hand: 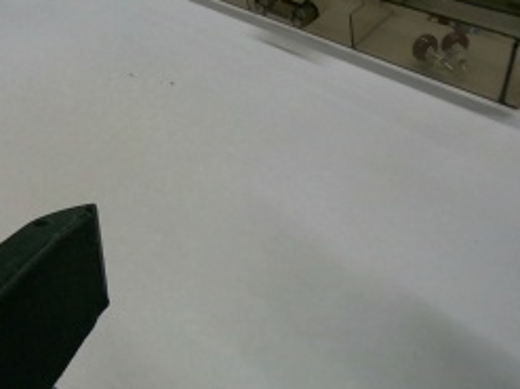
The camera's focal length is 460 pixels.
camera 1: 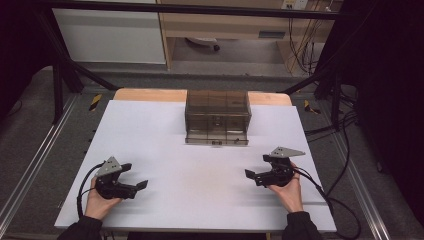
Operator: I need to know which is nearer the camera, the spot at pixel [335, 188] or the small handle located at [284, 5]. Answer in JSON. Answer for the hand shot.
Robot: {"value": "spot at pixel [335, 188]"}
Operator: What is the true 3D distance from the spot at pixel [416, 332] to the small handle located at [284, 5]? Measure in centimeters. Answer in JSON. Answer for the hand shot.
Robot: {"value_cm": 16.2}
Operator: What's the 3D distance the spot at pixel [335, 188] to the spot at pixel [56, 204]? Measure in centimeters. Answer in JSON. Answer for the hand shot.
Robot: {"value_cm": 12.0}
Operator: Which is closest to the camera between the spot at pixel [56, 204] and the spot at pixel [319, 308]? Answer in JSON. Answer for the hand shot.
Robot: {"value": "spot at pixel [319, 308]"}
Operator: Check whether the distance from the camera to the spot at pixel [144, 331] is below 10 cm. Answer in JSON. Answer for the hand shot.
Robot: {"value": false}
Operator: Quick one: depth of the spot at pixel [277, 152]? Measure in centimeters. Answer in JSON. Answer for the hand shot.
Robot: {"value_cm": 19.0}
